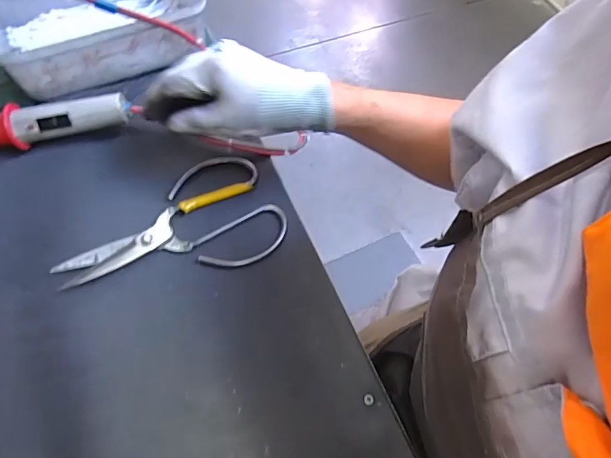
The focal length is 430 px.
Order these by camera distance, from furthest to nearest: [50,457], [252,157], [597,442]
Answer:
[252,157]
[50,457]
[597,442]

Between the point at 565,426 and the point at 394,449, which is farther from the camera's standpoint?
the point at 394,449

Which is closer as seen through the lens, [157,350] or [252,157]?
[157,350]

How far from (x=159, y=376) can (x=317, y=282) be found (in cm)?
15.4

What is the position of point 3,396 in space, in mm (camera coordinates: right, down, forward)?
(-233, 130, 336)

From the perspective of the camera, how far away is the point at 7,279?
389mm

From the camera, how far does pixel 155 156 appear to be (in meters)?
0.453

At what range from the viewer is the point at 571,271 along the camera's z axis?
7.30 inches

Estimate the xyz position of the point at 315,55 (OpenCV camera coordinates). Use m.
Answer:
(0.041, -0.671, 1.681)

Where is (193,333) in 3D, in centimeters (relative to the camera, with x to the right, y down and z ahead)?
(-9.5, 8.9, 36.8)

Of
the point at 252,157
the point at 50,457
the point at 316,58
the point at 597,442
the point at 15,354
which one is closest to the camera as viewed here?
the point at 597,442

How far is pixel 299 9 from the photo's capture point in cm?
182.8

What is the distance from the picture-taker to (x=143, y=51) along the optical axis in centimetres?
49.0

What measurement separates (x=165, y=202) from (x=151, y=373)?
0.162m

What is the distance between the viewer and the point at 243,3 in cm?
179.4

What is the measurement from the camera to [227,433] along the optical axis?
1.078 feet

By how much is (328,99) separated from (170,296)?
0.711 feet

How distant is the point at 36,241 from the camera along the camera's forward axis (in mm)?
409

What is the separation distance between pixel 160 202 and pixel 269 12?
1628 millimetres

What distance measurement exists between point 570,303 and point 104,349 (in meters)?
0.334

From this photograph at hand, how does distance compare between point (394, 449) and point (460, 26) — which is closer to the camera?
point (394, 449)

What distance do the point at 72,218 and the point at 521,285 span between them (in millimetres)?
395

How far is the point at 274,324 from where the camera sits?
14.75 inches
